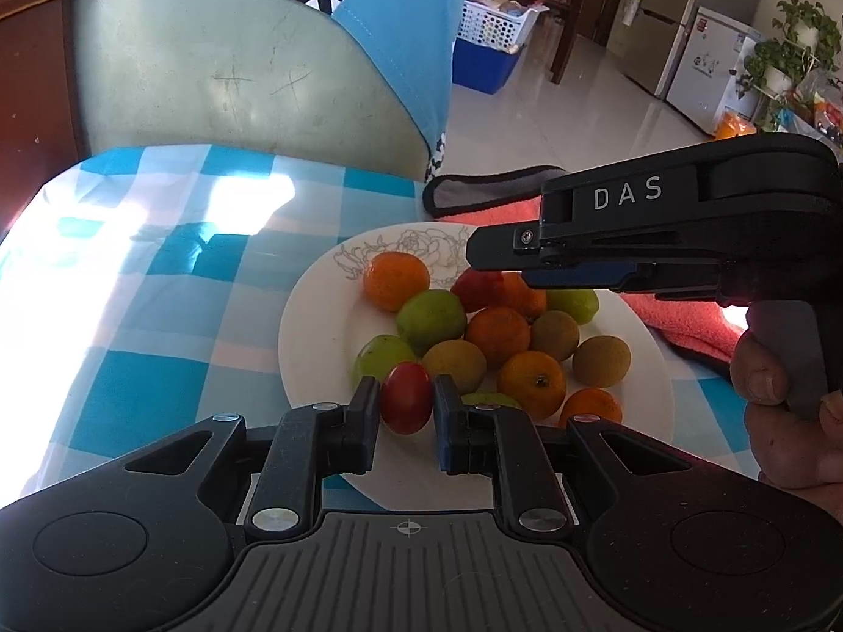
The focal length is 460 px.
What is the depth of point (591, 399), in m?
0.180
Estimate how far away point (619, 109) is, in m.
2.058
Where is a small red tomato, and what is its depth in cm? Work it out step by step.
Location: (408, 394)
Endpoints: (406, 362), (406, 434)
Apparent span = 434 - 362 = 72 px
True span ≈ 2.3 cm
Distance = focal length * true span / apparent span = 460 * 2.3 / 72 = 14.7 cm
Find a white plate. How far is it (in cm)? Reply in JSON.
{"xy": [329, 322], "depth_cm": 21.8}
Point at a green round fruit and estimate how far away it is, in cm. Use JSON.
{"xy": [434, 317], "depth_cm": 20.8}
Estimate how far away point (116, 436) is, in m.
0.156
